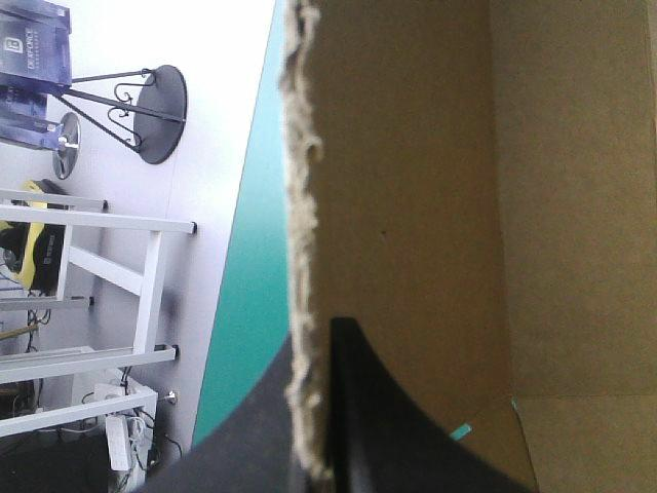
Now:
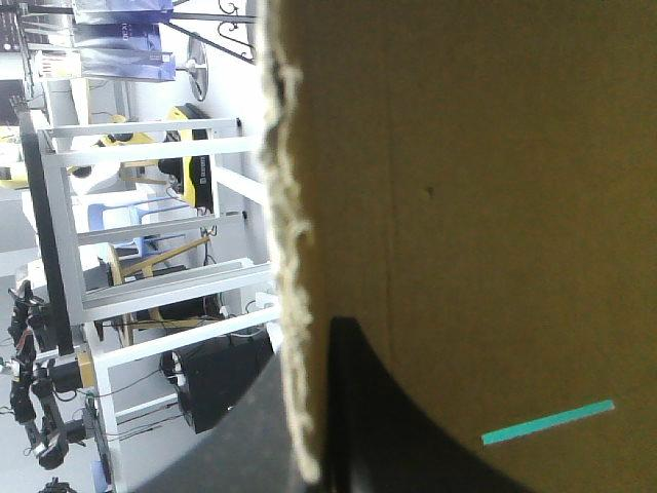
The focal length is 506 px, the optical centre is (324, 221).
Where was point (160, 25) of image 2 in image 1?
[49, 97]
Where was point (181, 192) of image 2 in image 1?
[17, 271]
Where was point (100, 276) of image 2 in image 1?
out of view
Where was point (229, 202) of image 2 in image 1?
[77, 285]
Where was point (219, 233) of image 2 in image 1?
[52, 321]
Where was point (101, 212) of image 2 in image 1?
out of view
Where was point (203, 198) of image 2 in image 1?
[44, 280]
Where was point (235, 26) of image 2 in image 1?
[126, 113]
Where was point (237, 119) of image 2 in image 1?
[104, 201]
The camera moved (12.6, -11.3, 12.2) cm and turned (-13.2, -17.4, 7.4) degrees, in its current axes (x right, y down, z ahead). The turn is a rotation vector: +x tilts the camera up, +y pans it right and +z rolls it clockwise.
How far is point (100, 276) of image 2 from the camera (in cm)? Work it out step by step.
In image 1: out of view, so can't triangulate
Depth ≈ 340.8 cm
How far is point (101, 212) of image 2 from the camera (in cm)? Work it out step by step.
In image 1: out of view, so can't triangulate
Depth ≈ 383.6 cm
